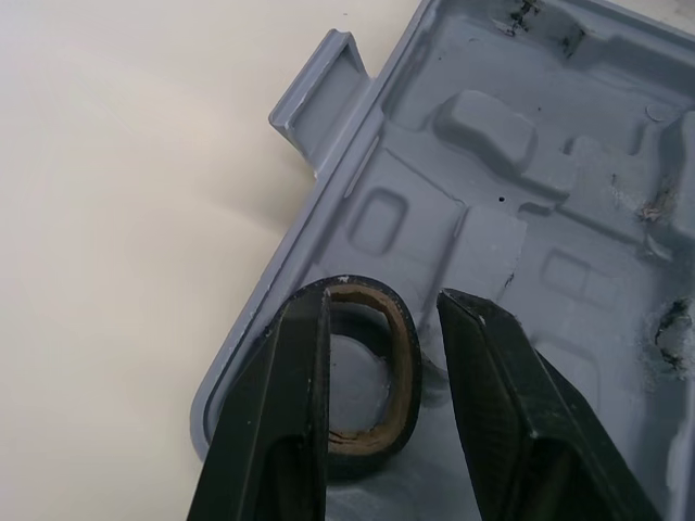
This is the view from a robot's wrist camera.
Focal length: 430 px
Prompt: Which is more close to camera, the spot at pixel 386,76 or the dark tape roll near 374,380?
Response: The dark tape roll near 374,380.

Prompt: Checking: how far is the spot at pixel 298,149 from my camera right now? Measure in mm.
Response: Approx. 116 mm.

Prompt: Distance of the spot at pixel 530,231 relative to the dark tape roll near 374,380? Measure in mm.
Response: Approx. 71 mm.

